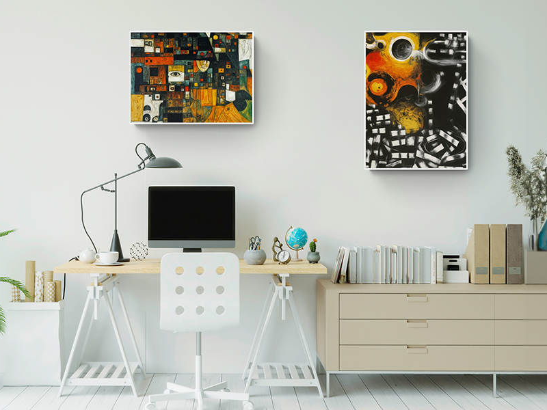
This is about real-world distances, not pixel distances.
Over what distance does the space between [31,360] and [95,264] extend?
711 millimetres

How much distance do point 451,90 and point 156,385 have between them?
256 cm

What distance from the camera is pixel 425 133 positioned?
336cm

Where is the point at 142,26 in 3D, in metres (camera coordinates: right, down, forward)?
(-0.84, -1.15, 3.24)

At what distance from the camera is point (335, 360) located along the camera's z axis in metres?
2.91

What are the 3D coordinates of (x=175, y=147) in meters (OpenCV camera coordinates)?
(-0.64, -0.37, 3.28)

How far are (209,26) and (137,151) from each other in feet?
3.03

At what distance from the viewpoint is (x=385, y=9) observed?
11.2ft

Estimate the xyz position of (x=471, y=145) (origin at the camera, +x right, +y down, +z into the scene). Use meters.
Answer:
(1.24, -0.38, 3.48)

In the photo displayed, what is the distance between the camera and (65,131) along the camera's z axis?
3194 mm

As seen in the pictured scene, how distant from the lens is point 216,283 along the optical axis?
2446 mm

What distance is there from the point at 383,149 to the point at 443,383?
4.77 ft

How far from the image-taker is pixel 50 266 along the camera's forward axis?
3.21m

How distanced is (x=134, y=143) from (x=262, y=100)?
34.2 inches

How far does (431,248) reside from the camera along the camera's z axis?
315 centimetres

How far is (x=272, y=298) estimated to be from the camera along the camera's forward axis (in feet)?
9.93

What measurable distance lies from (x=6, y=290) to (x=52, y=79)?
141 cm

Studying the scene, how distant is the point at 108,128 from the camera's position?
127 inches
